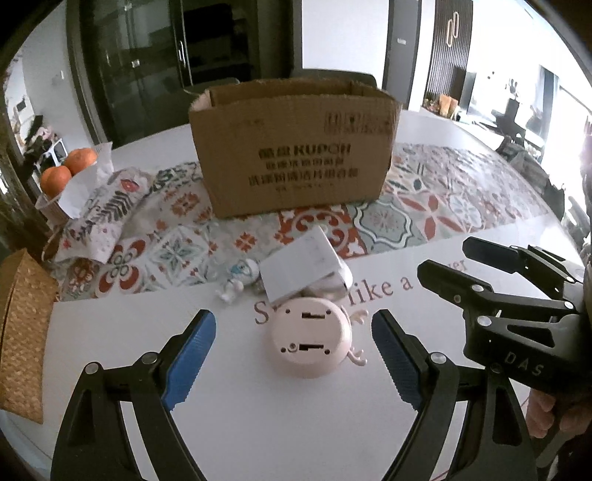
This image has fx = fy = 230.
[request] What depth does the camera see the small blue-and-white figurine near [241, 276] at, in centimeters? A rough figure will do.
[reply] roughly 22 cm
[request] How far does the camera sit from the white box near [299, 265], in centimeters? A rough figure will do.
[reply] roughly 21 cm
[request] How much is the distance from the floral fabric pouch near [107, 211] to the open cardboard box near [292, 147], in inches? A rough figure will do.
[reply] roughly 11 in
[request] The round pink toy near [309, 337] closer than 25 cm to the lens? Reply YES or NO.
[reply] YES
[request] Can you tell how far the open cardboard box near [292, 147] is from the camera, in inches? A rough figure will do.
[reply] roughly 9 in
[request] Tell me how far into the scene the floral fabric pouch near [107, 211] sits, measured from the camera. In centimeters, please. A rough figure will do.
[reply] roughly 25 cm
